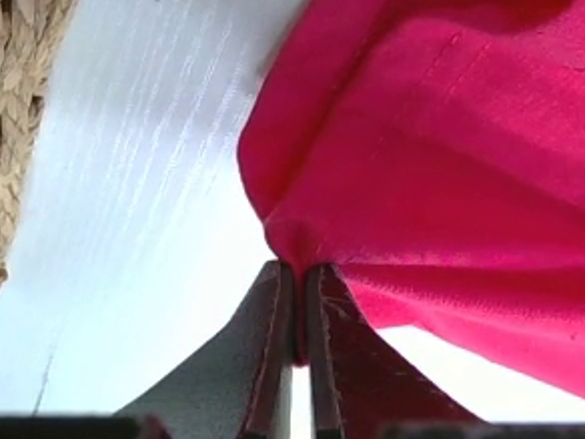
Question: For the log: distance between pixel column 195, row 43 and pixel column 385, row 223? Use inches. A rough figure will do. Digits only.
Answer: 2

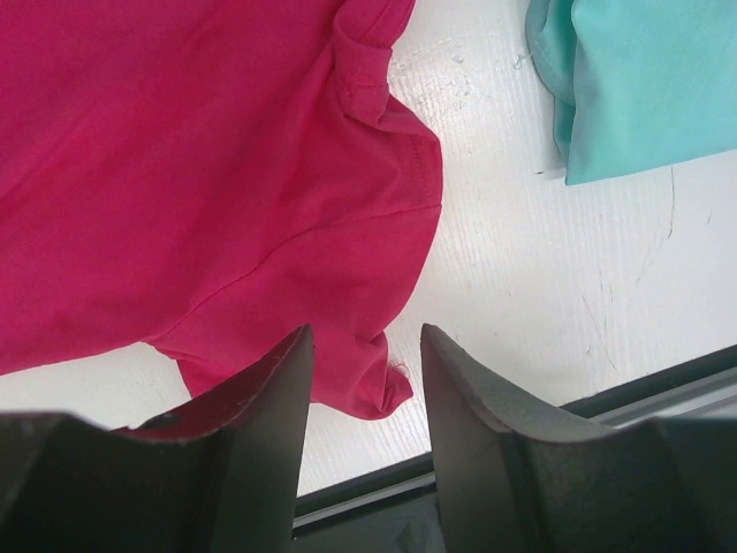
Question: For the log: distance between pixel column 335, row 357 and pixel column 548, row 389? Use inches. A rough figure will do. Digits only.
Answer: 7

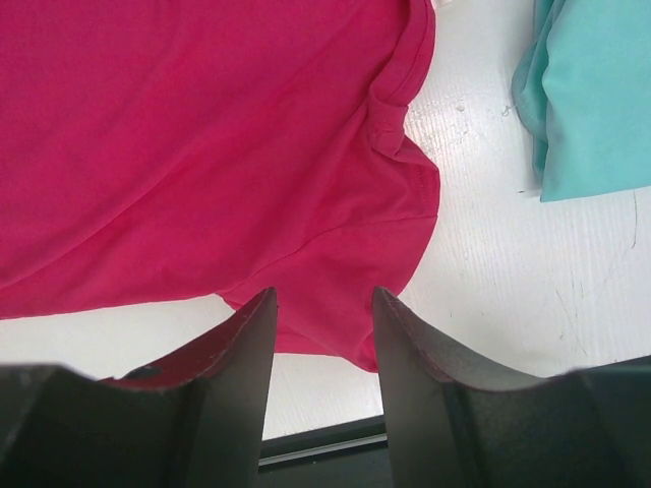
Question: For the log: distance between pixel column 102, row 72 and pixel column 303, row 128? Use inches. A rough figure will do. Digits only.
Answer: 6

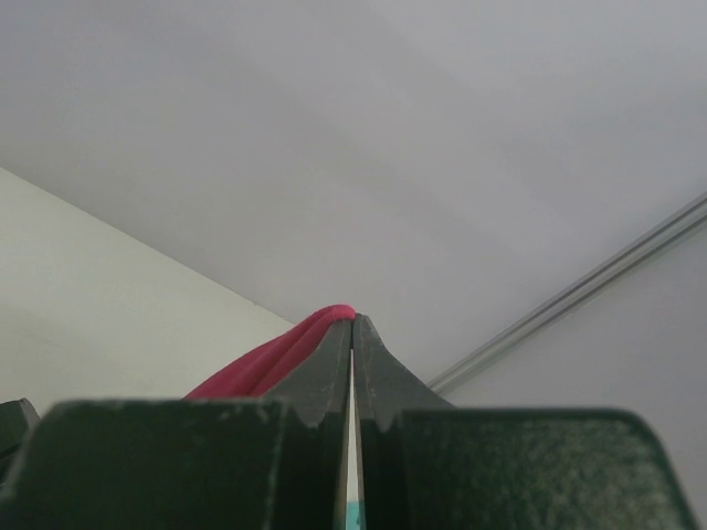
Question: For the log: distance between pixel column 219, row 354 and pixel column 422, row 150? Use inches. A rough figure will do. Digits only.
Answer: 19

